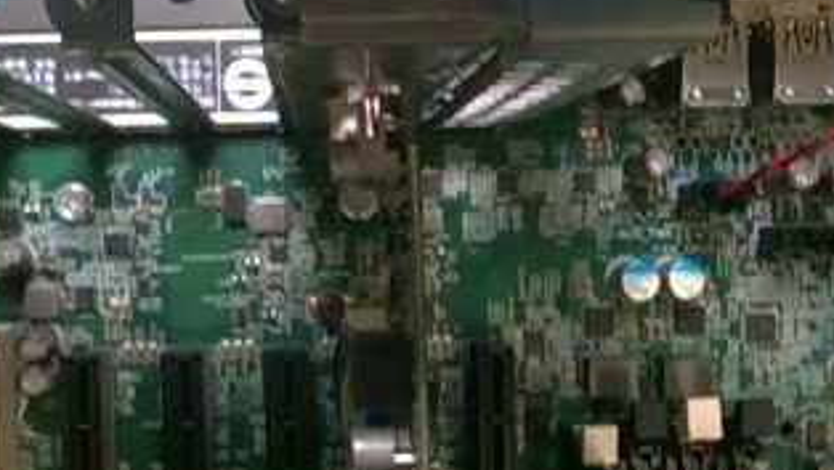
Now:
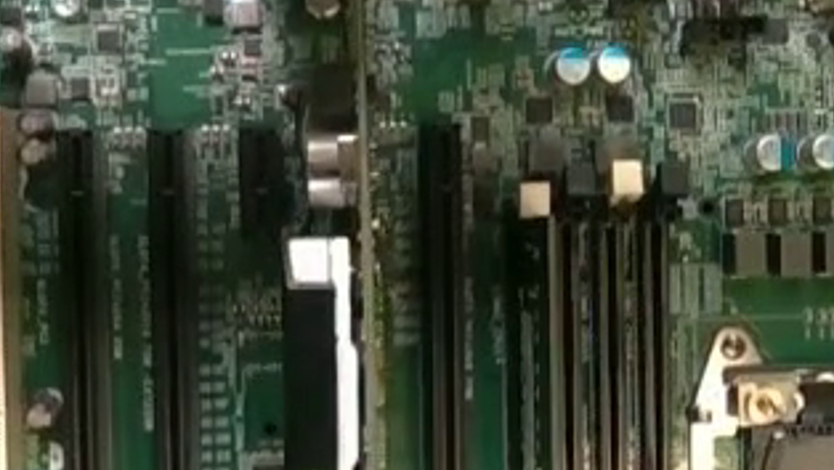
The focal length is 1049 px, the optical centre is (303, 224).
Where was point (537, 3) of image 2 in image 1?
[598, 202]
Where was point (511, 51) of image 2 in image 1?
[568, 256]
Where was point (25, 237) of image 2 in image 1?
[25, 465]
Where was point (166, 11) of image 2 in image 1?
[181, 212]
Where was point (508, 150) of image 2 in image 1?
[565, 367]
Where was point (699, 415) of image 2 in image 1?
out of view
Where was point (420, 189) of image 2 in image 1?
[467, 413]
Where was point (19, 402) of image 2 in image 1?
out of view
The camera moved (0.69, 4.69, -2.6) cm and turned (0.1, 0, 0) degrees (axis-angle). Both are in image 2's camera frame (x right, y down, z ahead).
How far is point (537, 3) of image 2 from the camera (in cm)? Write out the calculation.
Same point in image 1: (598, 202)
Lens distortion: small
Without the rotation = (598, 202) rotated by (-0.1, 0, 0) degrees = (598, 204)
Parallax in y = 204 − 3 = 201 px
Pixels from centre = 204 − 224 = -20 px
Depth = (focal length × move down − pixels from centre × move ahead) ÷ parallax = (1049 × 4.69 − (-20) × (-2.6)) ÷ 201 = (4919.81 − 52) ÷ 201 = 4867.81 ÷ 201 = 24.2 cm
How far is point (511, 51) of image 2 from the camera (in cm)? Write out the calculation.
Same point in image 1: (568, 256)
Lens distortion: small
Without the rotation = (568, 256) rotated by (-0.1, 0, 0) degrees = (568, 258)
Parallax in y = 258 − 51 = 207 px
Pixels from centre = 258 − 224 = 34 px
Depth = (focal length × move down − pixels from centre × move ahead) ÷ parallax = (1049 × 4.69 − 34 × (-2.6)) ÷ 207 = (4919.81 − (-88.4)) ÷ 207 = 5008.21 ÷ 207 = 24.2 cm
